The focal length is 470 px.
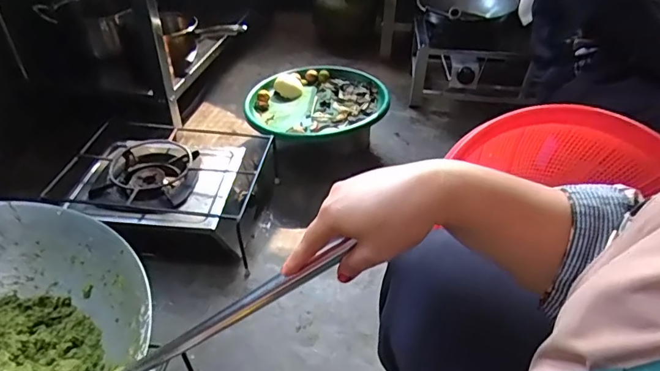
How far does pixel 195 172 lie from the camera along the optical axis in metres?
1.008

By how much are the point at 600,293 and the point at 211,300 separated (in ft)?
2.665

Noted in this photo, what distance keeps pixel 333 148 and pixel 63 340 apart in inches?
30.55

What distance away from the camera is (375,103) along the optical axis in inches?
49.15

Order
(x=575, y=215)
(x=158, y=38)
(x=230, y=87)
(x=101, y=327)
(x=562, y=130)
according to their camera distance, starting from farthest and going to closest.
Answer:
(x=230, y=87), (x=158, y=38), (x=562, y=130), (x=101, y=327), (x=575, y=215)

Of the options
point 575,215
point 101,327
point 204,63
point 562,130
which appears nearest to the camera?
point 575,215

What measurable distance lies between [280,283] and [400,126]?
103.2 cm

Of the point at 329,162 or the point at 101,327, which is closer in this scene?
the point at 101,327

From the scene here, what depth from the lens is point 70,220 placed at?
2.268 feet

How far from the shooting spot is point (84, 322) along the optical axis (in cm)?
65.5

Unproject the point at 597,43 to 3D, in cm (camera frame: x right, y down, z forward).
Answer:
(59.0, -31.4, 103.2)

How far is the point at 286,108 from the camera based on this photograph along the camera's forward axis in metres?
1.268

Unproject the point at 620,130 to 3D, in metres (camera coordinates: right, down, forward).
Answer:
(0.489, -0.093, 0.787)

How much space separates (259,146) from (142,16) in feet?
1.337

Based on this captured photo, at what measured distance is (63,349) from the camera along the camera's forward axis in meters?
0.616

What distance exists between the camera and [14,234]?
0.705m

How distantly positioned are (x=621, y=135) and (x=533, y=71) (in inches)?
18.07

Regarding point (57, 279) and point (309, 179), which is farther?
point (309, 179)

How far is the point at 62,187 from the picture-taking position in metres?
1.173

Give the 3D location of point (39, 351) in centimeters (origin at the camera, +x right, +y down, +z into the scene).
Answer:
(-38.2, 21.8, 61.4)

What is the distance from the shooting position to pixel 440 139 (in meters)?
1.377

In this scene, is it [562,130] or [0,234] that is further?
[562,130]

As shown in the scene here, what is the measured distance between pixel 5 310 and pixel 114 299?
6.50 inches
